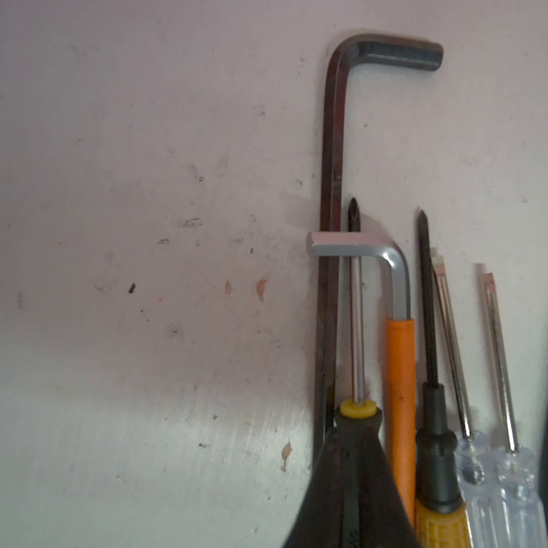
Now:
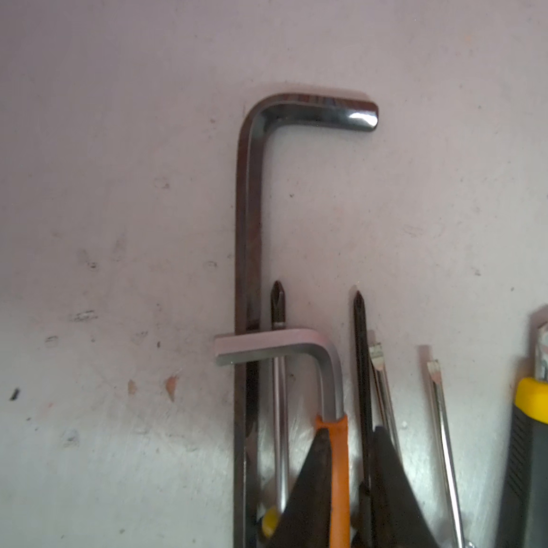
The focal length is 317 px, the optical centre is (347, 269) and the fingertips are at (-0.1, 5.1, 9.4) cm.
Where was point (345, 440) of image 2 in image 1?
[412, 340]
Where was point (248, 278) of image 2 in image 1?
[332, 192]
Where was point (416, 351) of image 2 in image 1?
[472, 268]
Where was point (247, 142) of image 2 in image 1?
[336, 70]
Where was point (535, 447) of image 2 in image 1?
out of view
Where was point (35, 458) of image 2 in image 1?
[145, 346]
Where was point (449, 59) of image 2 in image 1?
[500, 12]
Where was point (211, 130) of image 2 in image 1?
[300, 67]
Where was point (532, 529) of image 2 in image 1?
out of view
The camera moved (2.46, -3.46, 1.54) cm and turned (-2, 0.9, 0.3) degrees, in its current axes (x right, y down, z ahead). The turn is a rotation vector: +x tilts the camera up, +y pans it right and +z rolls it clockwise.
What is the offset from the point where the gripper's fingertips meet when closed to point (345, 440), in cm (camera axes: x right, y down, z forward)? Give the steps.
Same point in image 1: (412, 340)
Lens distortion: small
With the camera's turn undone = (412, 340) rotated by (2, -0.9, -0.3) degrees = (407, 328)
Shift in y = 328 - 440 = -112 px
Pixels from centre = 328 - 269 = 59 px
Depth = (focal length * move down - pixels from centre * move ahead) / shift = (317 * (-3.46) - 59 * 1.54) / (-112) = (-1096.82 - 90.86) / (-112) = -1187.68 / (-112) = 10.6 cm
Right of the camera ≈ -0.1 cm
Down from the camera ≈ 5.4 cm
From the fingertips = (right, down, depth) - fingertips = (-0.1, 5.4, 10.6) - (-0.1, 5.1, 9.4) = (0.0, 0.3, 1.2) cm
Would the fingertips close on that exact spot? maybe
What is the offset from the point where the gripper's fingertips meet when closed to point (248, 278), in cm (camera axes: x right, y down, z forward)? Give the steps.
Same point in image 1: (332, 192)
Lens distortion: small
With the camera's turn undone = (332, 192) rotated by (2, -0.9, -0.3) degrees = (326, 180)
Shift in y = 180 - 278 = -98 px
Pixels from centre = 180 - 269 = -89 px
Depth = (focal length * move down - pixels from centre * move ahead) / shift = (317 * (-3.46) - (-89) * 1.54) / (-98) = (-1096.82 - (-137.06)) / (-98) = -959.76 / (-98) = 9.8 cm
Right of the camera = (x - centre x) * depth / focal length = (248 - 347) * 9.8 / 317 = -3.1 cm
Down from the camera = (y - centre y) * depth / focal length = (278 - 269) * 9.8 / 317 = 0.3 cm
From the fingertips = (right, down, depth) - fingertips = (-3.1, 0.3, 9.8) - (-0.1, 5.1, 9.4) = (-3.0, -4.8, 0.4) cm
Would the fingertips close on that exact spot? no
